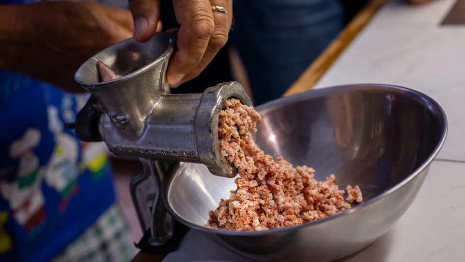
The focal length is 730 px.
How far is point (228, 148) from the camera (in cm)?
72.2
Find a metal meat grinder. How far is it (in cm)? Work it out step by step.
Pixel: (152, 122)
Edges: (120, 43), (171, 235)
Apparent size = √((171 - 120)² + (235 - 43)²) = 199 px
Physical size ≈ 20.4 cm
Depth = focal length · physical size / apparent size = 730 · 20.4 / 199 = 74.8 cm
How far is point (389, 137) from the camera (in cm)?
82.2
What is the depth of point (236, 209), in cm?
72.8
